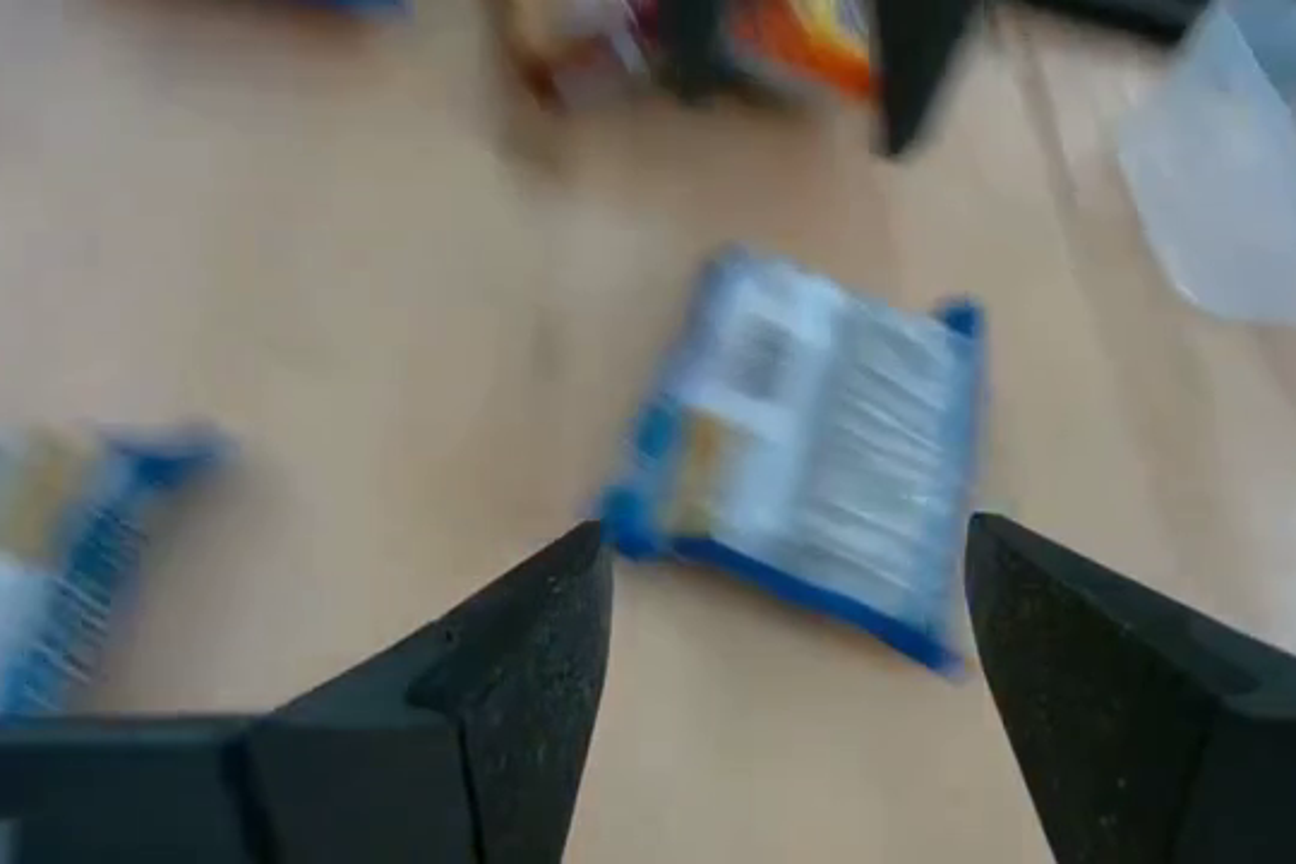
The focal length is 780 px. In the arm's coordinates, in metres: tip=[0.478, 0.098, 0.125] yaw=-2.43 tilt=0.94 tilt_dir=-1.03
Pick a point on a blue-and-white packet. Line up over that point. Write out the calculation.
Blue-and-white packet: at (814, 481)
Spot straight below the gripper: (646, 738)
Offset right in the picture ≈ 0.042 m
Offset up in the picture ≈ 0.070 m
Picture right, in the arm's axes = (cos(yaw), sin(yaw)) = (cos(-2.43), sin(-2.43)) = (-0.757, -0.653)
Picture up, in the arm's axes = (-sin(yaw), cos(yaw)) = (0.653, -0.757)
Move = offset right × picture right + offset up × picture up = 0.042 × (-0.757, -0.653) + 0.070 × (0.653, -0.757) = (0.014, -0.080) m
Target = tip + move = (0.478, 0.098) + (0.014, -0.080) = (0.492, 0.018) m
Distance to move = √(0.014² + (-0.080)²) = 0.081 m
Lined up already (within 0.02 m)? 0.081 ≥ 0.02, so no
